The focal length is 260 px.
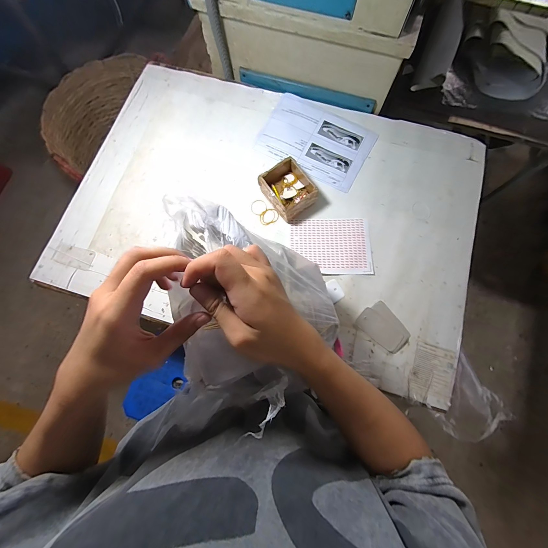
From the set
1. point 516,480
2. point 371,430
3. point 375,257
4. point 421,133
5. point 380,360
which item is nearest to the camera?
point 371,430

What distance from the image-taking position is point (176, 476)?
0.737ft

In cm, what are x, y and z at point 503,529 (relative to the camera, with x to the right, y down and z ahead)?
(105.7, 117.4, 118.5)

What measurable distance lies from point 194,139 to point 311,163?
1.074 ft

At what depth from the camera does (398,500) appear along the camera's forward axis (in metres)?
0.258

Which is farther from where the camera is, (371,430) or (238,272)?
(371,430)

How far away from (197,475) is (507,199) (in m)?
2.212

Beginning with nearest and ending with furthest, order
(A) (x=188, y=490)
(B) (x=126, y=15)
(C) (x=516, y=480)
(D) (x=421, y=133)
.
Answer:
1. (A) (x=188, y=490)
2. (D) (x=421, y=133)
3. (C) (x=516, y=480)
4. (B) (x=126, y=15)

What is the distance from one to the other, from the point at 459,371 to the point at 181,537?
1.270 meters

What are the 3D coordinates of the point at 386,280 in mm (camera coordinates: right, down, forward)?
(272, 17, 624)

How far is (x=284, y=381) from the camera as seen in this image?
0.258m

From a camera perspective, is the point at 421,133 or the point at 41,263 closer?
the point at 41,263

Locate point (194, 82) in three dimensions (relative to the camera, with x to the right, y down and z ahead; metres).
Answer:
(-0.236, -0.566, 0.762)

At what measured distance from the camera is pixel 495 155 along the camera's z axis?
5.549 ft

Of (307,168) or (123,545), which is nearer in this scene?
(123,545)

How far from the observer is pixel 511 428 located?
1229 millimetres

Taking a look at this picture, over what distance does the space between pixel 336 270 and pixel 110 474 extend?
1.762 feet

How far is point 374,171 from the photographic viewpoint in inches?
27.51

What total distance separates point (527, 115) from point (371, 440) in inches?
52.20

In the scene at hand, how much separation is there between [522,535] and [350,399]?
170.3 cm

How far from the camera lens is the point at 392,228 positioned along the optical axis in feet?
2.172

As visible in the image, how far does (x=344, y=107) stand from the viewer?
2.457ft

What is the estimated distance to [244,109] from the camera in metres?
0.751
